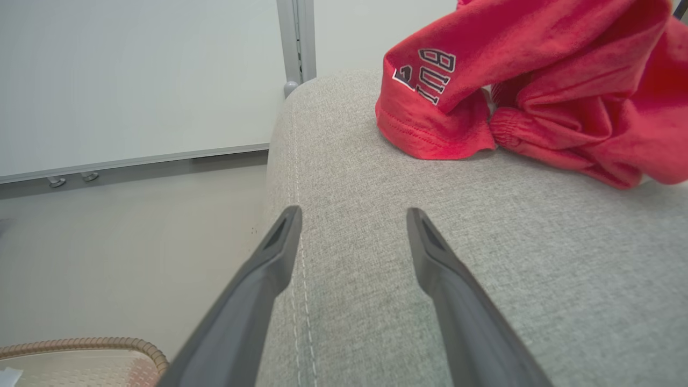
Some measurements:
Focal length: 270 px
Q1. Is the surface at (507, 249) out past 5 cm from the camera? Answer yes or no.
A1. Yes

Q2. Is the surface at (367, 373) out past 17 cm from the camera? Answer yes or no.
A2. No

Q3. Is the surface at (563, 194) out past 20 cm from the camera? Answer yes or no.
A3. No

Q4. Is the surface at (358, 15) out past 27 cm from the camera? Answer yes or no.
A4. Yes

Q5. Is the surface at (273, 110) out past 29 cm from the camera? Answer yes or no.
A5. Yes

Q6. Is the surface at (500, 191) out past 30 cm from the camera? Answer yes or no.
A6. No

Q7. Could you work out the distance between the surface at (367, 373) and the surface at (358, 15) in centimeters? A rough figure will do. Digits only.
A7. 67

